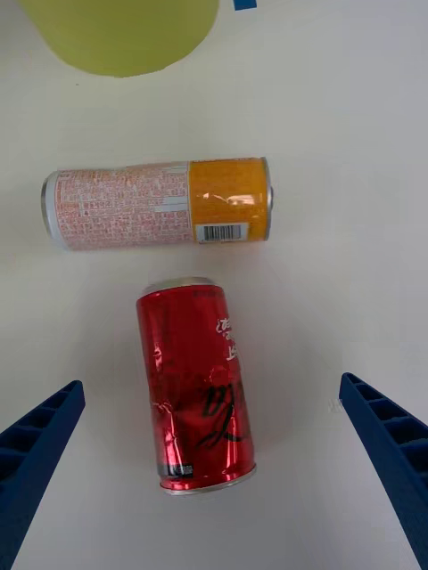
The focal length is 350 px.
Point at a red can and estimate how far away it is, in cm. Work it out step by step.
Location: (201, 424)
Edge pixels: (180, 280), (210, 489)
Apparent span = sqrt((210 - 180)^2 + (489 - 280)^2) = 211 px
Actual span: about 10.2 cm
Depth = focal length * actual span / apparent span = 350 * 10.2 / 211 = 16.9 cm
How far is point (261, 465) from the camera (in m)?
0.209
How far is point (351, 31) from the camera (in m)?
0.287
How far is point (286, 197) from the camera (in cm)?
25.2
